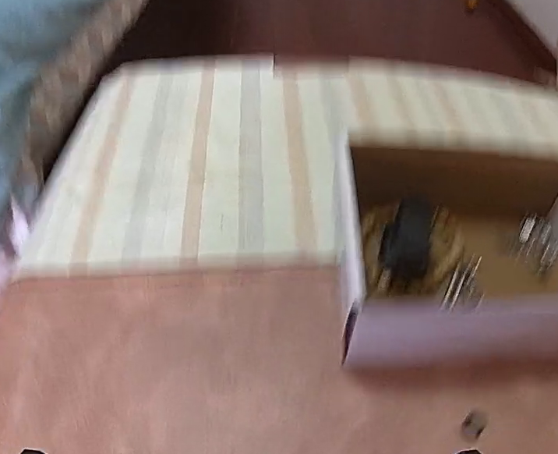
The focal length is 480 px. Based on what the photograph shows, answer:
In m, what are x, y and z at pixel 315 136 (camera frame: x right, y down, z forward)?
(0.031, -0.076, 0.397)

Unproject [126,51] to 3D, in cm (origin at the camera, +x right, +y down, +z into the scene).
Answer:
(-46.4, -57.2, 139.1)

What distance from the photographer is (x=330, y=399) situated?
0.255 meters

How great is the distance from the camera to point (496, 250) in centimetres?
31.8

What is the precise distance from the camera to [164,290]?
304mm

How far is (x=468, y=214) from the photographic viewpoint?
33.5cm

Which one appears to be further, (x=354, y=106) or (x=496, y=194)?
(x=354, y=106)

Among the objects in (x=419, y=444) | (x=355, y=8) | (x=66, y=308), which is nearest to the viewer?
(x=419, y=444)

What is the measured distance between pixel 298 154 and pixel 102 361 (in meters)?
0.217

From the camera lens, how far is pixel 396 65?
4.239ft

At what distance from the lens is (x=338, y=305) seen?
0.966ft

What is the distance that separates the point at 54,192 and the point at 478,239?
334 mm

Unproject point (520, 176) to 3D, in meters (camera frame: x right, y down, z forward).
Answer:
(0.168, -0.041, 0.303)

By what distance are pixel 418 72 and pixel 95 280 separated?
368mm

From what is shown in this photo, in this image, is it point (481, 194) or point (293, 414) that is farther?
point (481, 194)

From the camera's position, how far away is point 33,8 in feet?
1.358

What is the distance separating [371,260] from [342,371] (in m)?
0.081

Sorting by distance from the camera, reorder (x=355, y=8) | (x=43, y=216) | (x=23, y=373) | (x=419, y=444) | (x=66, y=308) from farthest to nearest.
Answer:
1. (x=355, y=8)
2. (x=43, y=216)
3. (x=66, y=308)
4. (x=23, y=373)
5. (x=419, y=444)

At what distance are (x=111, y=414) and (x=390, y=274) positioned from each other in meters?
0.189

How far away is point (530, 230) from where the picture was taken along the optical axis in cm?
32.9

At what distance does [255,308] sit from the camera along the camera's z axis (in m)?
0.294

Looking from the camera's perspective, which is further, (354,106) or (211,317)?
(354,106)

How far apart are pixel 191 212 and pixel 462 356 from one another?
0.692 ft
